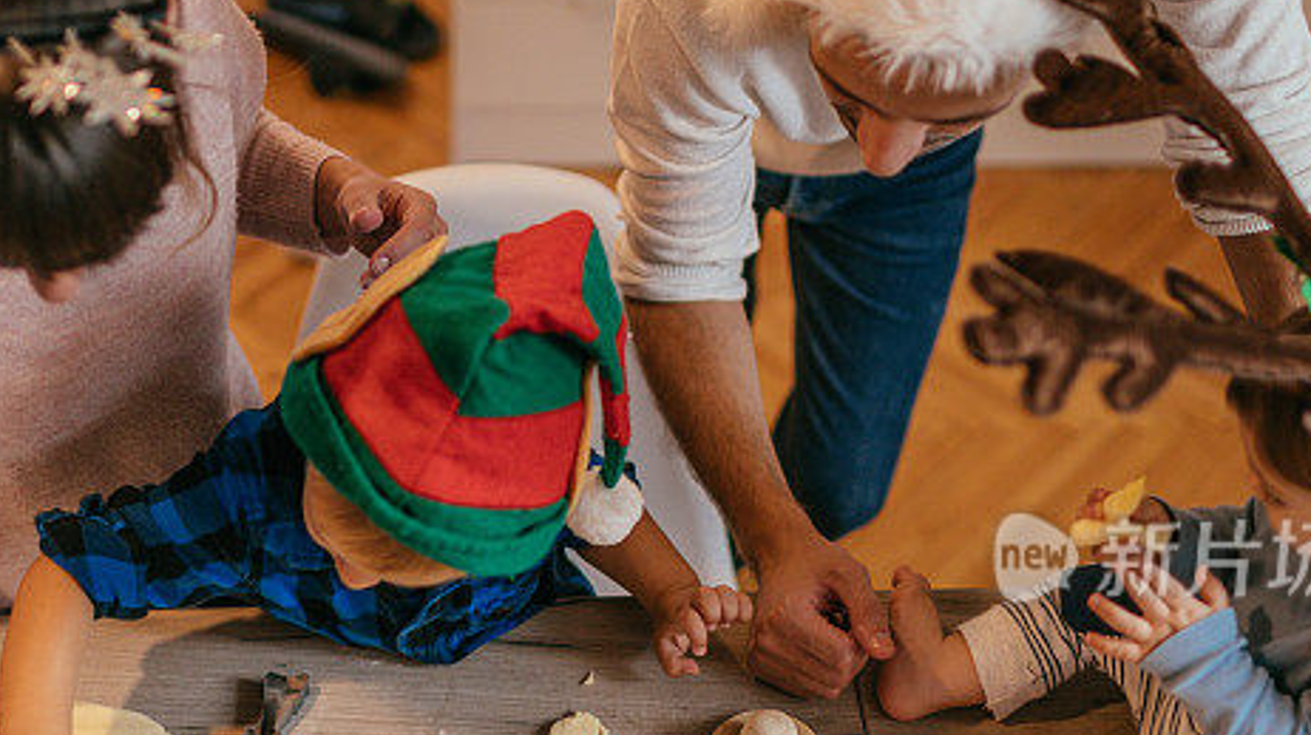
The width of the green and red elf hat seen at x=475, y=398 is 6.9 inches.
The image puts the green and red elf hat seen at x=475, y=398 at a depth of 44.0 inches.
